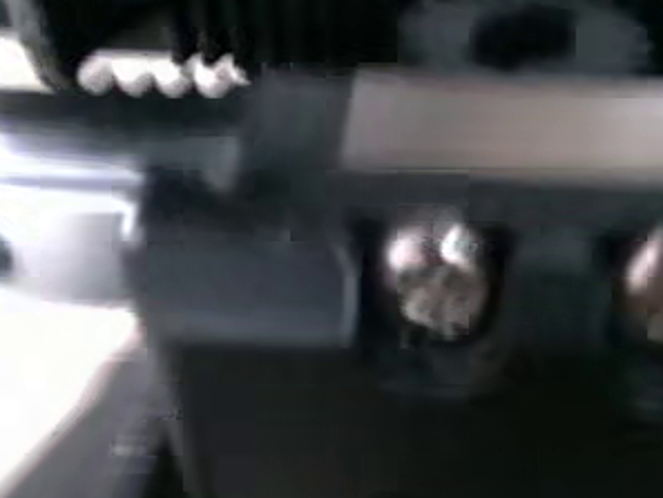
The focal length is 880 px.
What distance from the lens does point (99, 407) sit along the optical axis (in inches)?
2.87

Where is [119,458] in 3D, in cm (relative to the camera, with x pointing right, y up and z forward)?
(-1.6, -1.6, 6.7)

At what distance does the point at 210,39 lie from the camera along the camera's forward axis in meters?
0.067

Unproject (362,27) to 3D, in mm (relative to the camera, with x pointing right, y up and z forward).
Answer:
(2, 17, 68)

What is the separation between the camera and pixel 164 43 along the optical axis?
0.066m

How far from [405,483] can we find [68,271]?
24 mm

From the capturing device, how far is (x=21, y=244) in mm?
55

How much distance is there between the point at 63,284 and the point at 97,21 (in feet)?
0.057

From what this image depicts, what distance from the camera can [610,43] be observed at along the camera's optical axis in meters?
0.059

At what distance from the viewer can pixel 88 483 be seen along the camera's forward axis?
66mm

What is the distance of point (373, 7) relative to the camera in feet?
0.219

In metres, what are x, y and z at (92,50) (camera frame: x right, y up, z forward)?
(-0.016, 0.013, 0.059)

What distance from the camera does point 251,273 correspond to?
43 millimetres

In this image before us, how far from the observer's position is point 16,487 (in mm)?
67
